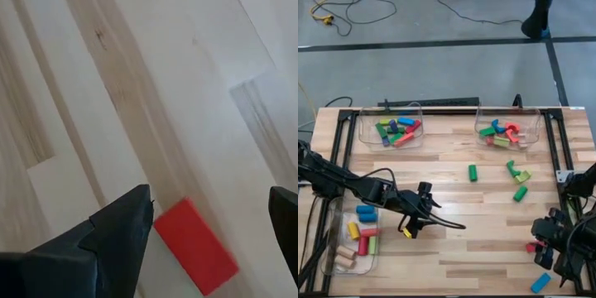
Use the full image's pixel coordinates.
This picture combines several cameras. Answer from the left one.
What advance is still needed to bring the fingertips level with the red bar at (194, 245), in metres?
0.049

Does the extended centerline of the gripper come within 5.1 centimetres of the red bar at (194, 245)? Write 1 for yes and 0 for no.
0

